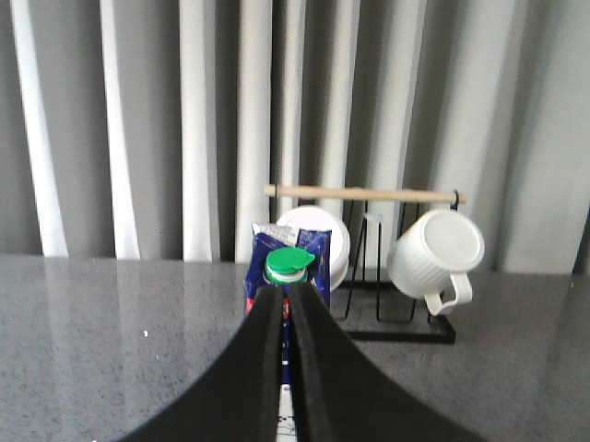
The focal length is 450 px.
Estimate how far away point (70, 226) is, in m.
0.715
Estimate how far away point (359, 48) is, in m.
0.630
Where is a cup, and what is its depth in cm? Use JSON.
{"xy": [430, 258], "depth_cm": 47.6}
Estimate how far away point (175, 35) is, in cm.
65.7
